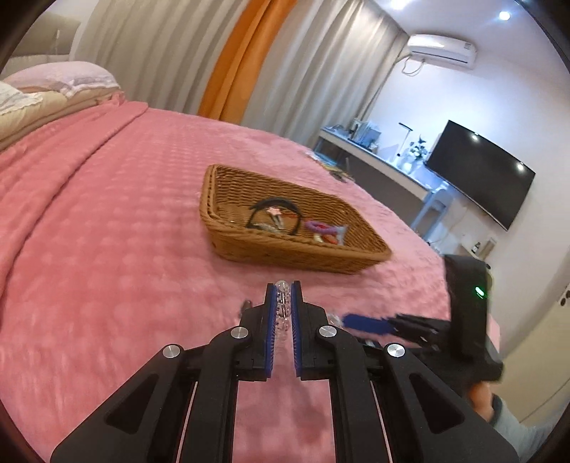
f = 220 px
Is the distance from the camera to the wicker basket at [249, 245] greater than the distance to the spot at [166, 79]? no
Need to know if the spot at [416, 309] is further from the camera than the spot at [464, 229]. no
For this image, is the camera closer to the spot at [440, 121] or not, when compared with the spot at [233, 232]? no
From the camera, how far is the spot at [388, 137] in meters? approximately 2.00 meters
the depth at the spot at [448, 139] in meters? approximately 1.38 meters
